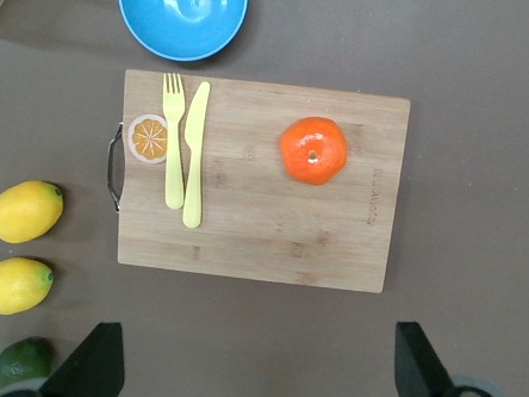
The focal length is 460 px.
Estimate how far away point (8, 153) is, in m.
0.56
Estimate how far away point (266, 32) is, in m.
0.53
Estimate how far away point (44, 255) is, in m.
0.58
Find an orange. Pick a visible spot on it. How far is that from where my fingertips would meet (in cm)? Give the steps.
Where the fingertips would meet: at (260, 332), depth ≈ 16.4 cm
Orange: at (313, 146), depth ≈ 47.8 cm
Ahead = object depth - fingertip depth = 47.8 - 16.4 = 31.4 cm
Right of the fingertips ≈ 3.5 cm
Down from the fingertips ≈ -7.4 cm
Distance = √(ahead² + right² + down²) = √(31.4² + 3.5² + (-7.4)²) = 32.4 cm
